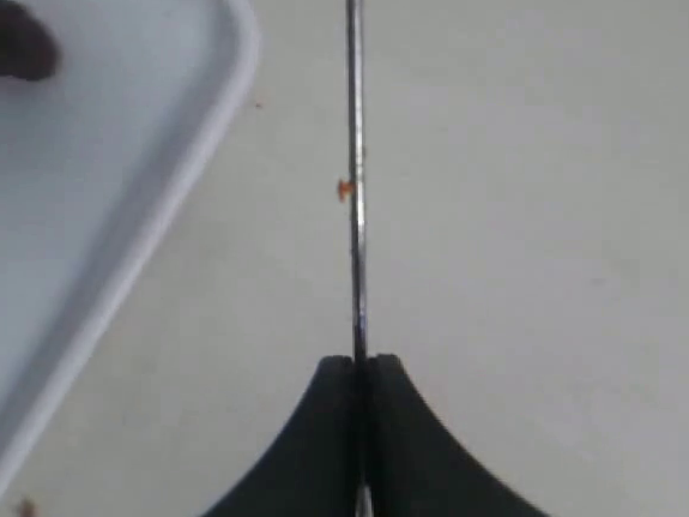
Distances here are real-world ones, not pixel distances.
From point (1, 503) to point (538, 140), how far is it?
221mm

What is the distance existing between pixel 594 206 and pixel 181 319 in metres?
0.147

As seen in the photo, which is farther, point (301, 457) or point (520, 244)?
point (520, 244)

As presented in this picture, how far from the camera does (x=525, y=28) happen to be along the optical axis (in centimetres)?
20.8

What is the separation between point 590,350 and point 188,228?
0.468 feet

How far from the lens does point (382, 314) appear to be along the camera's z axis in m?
0.203

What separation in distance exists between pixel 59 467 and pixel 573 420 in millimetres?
173

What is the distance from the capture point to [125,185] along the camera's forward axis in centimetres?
20.9

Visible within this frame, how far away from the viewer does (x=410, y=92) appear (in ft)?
0.682

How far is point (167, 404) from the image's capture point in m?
0.205

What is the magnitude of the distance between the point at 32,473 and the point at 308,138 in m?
0.148

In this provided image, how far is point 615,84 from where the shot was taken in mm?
205

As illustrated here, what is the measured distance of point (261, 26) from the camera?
21.2 centimetres

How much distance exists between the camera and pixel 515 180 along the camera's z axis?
20.4 cm

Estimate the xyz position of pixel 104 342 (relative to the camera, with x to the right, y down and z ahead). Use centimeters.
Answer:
(-8.3, 2.9, 20.7)

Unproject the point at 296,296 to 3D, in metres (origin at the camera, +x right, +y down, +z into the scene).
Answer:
(-0.017, 0.013, 0.204)

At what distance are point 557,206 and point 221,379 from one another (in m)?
0.129

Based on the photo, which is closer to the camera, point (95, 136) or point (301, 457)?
point (301, 457)

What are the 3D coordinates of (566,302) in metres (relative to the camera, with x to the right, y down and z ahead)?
(0.075, 0.015, 0.200)

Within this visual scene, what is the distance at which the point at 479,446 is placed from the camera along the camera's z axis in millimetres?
198
